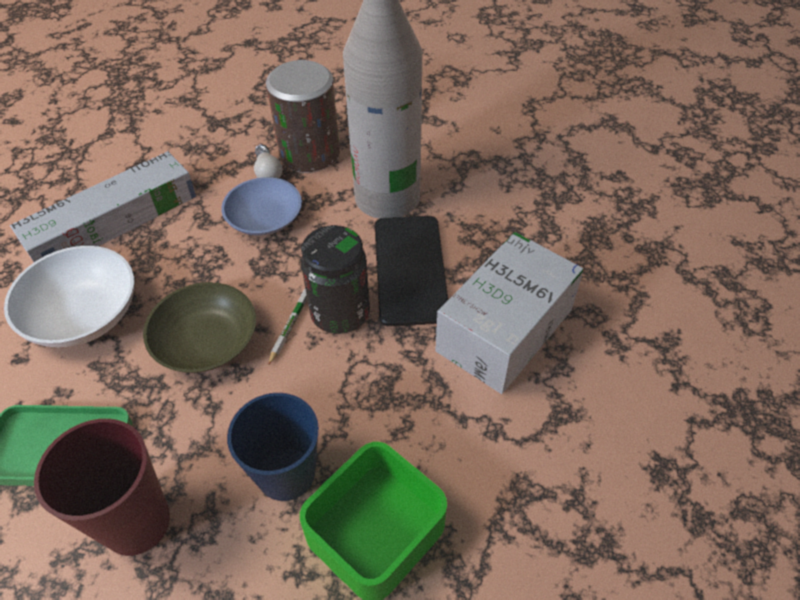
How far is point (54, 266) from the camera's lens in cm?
72.3

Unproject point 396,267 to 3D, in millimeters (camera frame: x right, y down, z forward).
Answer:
(-4, -34, 738)

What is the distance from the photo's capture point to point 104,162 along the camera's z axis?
859mm

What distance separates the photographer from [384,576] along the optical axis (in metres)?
0.509

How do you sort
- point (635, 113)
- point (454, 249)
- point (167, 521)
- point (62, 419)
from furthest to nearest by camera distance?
point (635, 113)
point (454, 249)
point (62, 419)
point (167, 521)

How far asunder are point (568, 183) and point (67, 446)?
593 mm

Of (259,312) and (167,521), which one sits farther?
(259,312)

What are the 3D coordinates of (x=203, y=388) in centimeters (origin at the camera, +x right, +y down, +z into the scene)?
(-18.4, 8.3, 65.9)

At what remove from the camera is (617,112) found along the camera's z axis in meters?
0.909

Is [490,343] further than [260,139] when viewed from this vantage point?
No

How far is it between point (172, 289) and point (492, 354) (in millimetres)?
344

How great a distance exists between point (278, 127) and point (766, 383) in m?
0.571

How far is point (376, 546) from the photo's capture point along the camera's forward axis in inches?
22.16

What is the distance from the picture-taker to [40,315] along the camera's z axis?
0.704 meters

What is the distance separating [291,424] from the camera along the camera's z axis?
1.938ft

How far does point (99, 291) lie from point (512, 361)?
0.428 metres

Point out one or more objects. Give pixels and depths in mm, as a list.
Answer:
- jar [335,279]: 630 mm
- phone [409,270]: 736 mm

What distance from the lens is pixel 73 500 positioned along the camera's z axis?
0.532m
